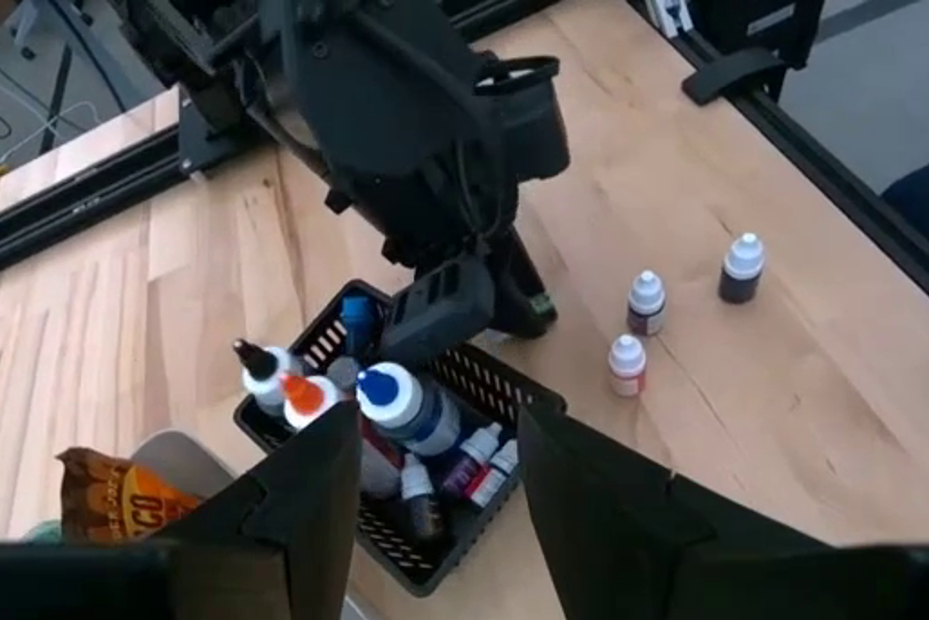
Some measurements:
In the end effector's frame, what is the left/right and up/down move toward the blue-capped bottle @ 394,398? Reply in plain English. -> It's 0.8 centimetres left and 5.8 centimetres down in the gripper's frame.
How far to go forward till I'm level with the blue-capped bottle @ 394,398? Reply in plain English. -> Around 13.0 centimetres forward.
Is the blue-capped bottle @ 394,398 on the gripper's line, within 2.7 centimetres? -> nope
